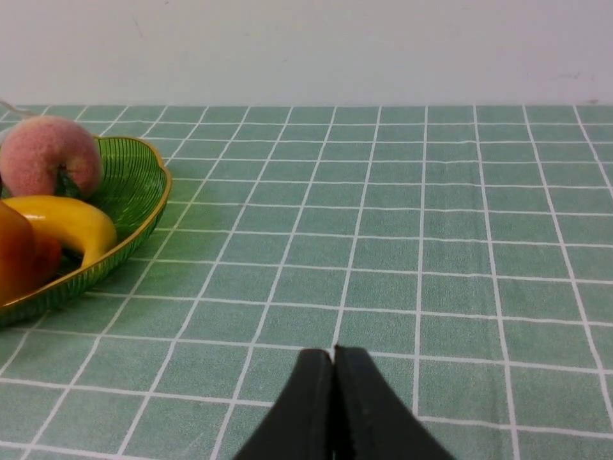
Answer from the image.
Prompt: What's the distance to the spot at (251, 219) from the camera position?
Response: The depth is 17.6 inches.

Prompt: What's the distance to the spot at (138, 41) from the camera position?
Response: The depth is 24.2 inches.

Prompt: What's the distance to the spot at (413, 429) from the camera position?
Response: The depth is 3.3 inches.

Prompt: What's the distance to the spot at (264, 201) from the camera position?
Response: The depth is 18.4 inches.

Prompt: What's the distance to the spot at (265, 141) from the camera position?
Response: The depth is 22.0 inches.

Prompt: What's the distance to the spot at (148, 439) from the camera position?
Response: The depth is 11.2 inches.

